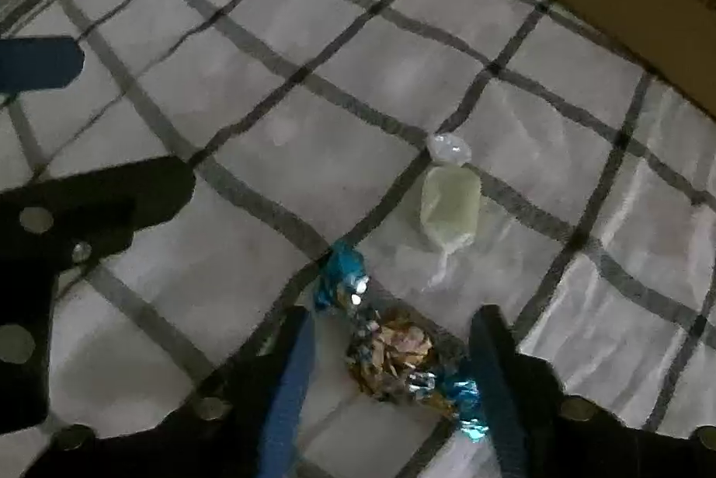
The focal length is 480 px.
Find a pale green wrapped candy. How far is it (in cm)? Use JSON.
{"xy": [447, 204], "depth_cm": 14.4}
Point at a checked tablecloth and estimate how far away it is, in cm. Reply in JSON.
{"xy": [260, 26], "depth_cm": 19.5}
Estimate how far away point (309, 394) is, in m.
0.122
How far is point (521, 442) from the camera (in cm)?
7.3
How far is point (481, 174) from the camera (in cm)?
15.9
